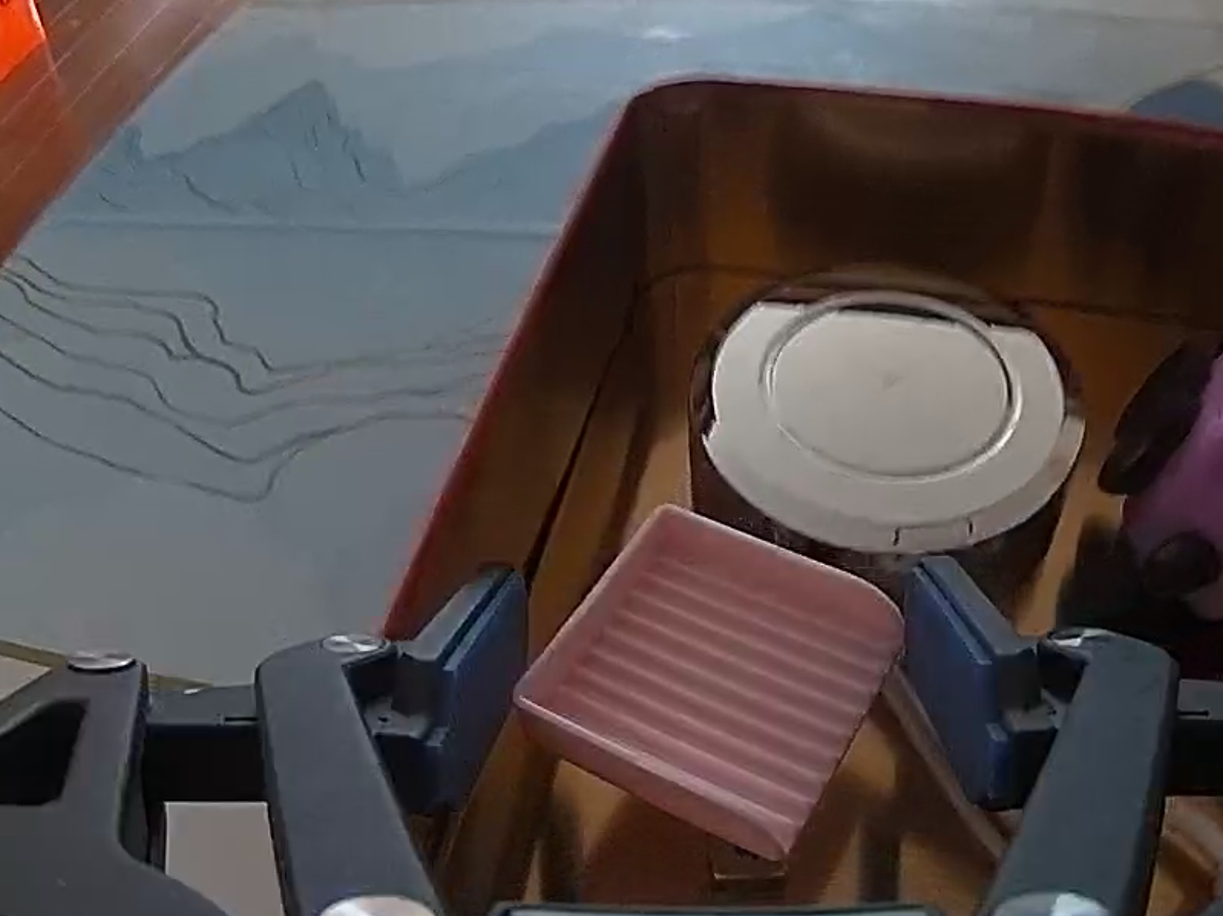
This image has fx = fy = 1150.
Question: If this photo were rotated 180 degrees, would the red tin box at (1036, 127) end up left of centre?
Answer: yes

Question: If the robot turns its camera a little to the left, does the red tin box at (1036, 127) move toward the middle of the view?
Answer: no

